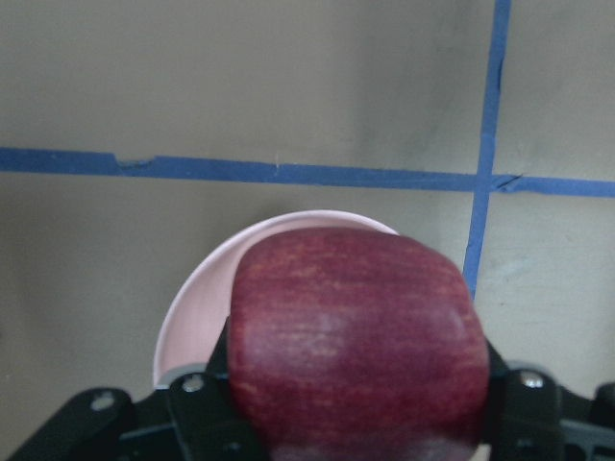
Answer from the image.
[request] Tell me the distance between the camera and the spot at (175, 27).
[reply] 19.4cm.
[request] How far away does the spot at (548, 238) sit from the point where this was shot?
[reply] Approximately 27.1cm.
[request] Estimate depth: the spot at (471, 120).
[reply] 24.3cm or so.
[request] Tell me the distance between the spot at (409, 88) and the spot at (471, 120).
[reply] Straight line: 4.1cm.
[request] Which is the more faraway one, the spot at (179, 305) or the spot at (227, 324)?
[reply] The spot at (179, 305), I'd say.
